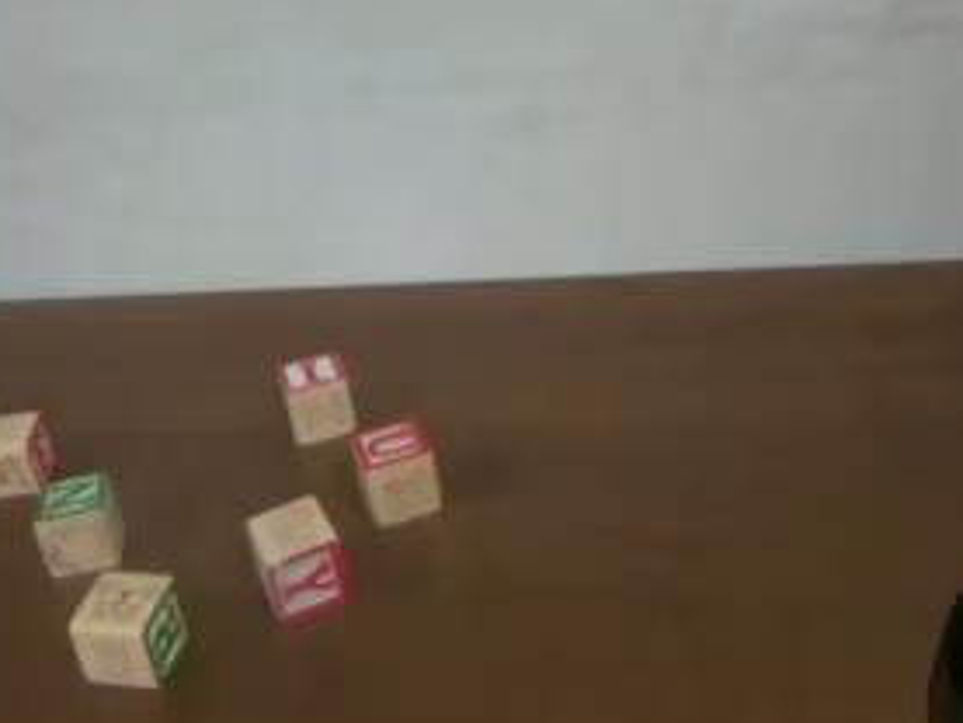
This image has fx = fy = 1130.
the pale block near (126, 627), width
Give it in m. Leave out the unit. 0.04
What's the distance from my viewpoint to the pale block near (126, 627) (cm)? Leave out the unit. 41
